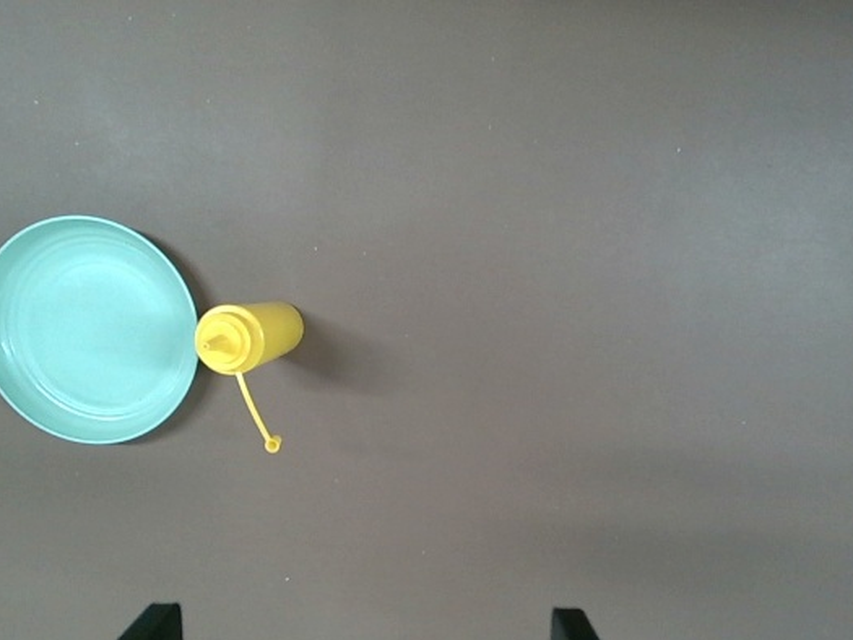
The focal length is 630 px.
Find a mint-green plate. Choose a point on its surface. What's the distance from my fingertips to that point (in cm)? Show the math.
Where the fingertips would meet: pixel (371, 621), depth ≈ 16.4 cm
Mint-green plate: pixel (86, 312), depth ≈ 55.7 cm
Forward = object depth - fingertip depth = 55.7 - 16.4 = 39.3 cm
Right of the fingertips ≈ -28.0 cm
Down from the fingertips ≈ -13.1 cm
Distance = √(forward² + right² + down²) = √(39.3² + (-28.0)² + (-13.1)²) = 50.0 cm
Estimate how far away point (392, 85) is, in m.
0.52
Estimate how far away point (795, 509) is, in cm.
57.5
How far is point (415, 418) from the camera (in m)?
0.57
